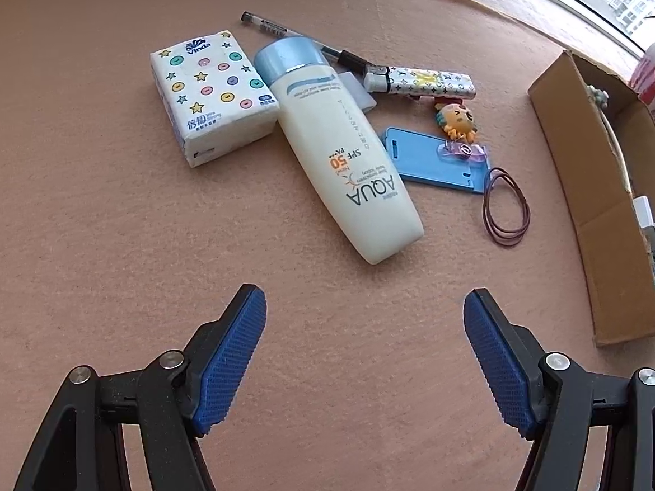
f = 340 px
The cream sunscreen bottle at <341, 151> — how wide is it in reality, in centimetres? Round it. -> 4 centimetres
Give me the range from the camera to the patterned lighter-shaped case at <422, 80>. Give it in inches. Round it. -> 9 inches
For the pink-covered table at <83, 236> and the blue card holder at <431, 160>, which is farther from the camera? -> the blue card holder
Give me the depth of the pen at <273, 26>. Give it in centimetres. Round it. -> 22 centimetres
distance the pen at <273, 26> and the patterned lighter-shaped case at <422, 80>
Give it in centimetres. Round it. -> 12 centimetres
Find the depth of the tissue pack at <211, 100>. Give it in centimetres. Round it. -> 16 centimetres
